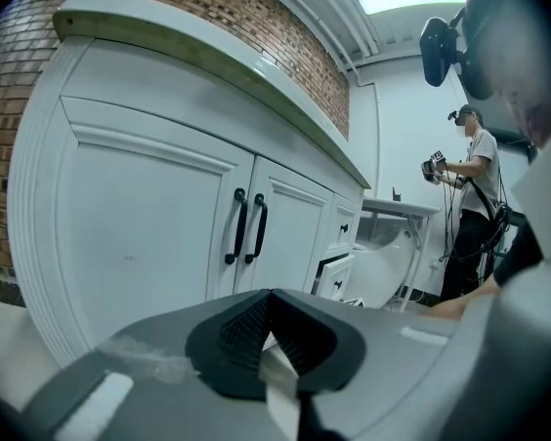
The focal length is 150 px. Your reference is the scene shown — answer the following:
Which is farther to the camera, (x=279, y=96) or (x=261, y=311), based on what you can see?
(x=279, y=96)

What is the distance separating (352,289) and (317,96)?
1526 mm

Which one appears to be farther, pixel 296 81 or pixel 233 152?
pixel 296 81

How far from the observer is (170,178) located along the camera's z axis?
0.499 feet

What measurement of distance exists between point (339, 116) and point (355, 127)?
32.6 cm

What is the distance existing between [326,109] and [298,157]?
52.06 inches

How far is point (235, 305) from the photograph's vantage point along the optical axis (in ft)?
0.259

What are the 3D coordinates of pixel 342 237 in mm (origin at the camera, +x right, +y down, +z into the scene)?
(263, 68, 558)

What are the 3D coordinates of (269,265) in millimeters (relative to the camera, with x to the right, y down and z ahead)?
(-13, 95, 303)

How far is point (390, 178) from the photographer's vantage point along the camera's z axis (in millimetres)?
1288

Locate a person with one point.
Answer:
(470, 204)

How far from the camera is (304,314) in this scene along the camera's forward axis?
74 millimetres

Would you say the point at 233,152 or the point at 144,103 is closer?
the point at 144,103

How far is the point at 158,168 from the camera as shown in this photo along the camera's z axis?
0.140m

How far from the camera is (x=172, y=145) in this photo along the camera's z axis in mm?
142

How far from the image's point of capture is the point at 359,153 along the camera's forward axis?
149.2 cm

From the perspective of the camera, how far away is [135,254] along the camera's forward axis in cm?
13.6

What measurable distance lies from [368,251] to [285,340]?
954mm
